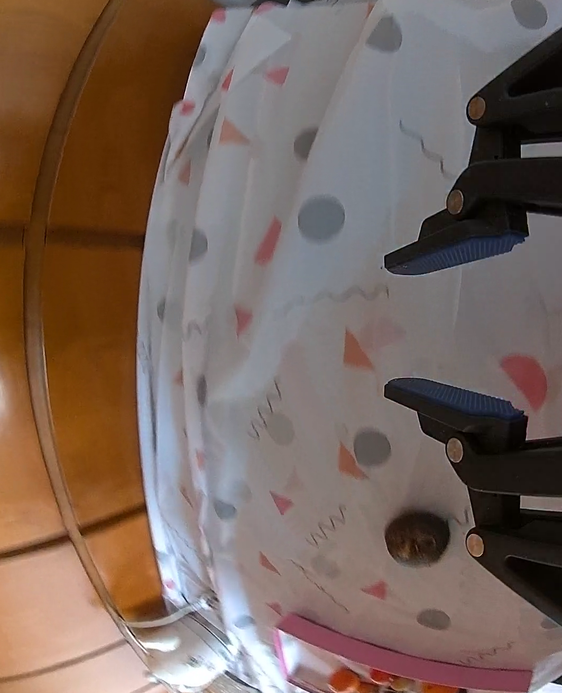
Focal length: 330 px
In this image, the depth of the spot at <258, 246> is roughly 257 mm.
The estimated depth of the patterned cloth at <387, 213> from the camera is 190 mm.
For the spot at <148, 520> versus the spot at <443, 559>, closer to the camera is the spot at <443, 559>.
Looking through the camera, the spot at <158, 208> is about 330 mm away.
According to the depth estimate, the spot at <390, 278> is 198 mm from the camera.
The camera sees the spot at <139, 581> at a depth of 438 mm.
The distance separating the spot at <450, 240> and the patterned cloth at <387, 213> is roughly 132 mm.
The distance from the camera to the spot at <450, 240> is 74 mm.
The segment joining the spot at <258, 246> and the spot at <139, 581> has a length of 597 mm.
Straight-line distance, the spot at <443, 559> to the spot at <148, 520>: 437 mm.
